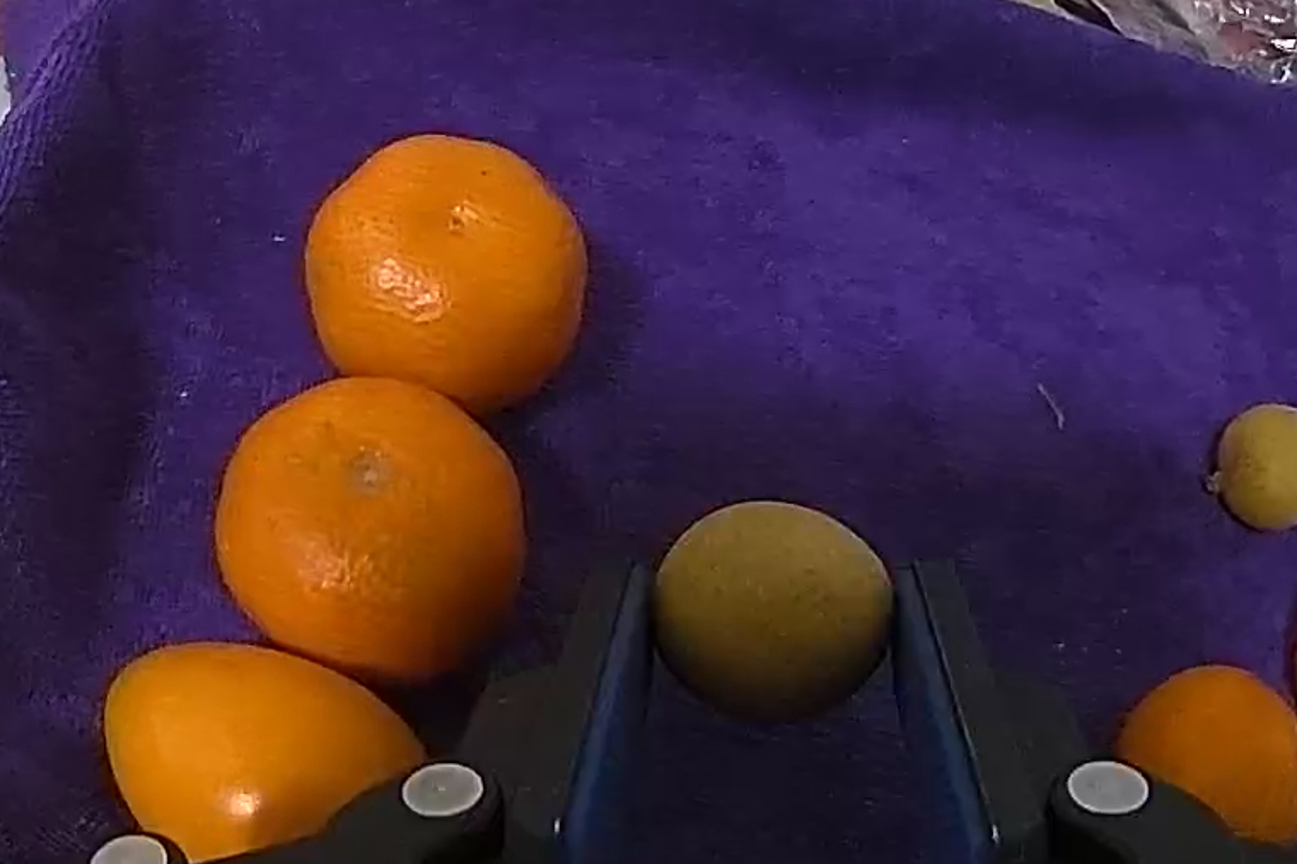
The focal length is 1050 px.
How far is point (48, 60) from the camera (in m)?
0.144
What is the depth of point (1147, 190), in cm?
26.6
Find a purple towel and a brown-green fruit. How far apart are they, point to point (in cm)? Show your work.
Purple towel: at (874, 198), depth ≈ 23.2 cm
Brown-green fruit: at (775, 629), depth ≈ 10.9 cm
Difference in the image plane ≈ 6.4 cm
Depth difference = 23.2 − 10.9 = 12.3 cm
Total distance = √(difference in the image plane² + depth difference²) = √(6.4² + 12.3²) = 13.9 cm
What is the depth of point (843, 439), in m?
0.182
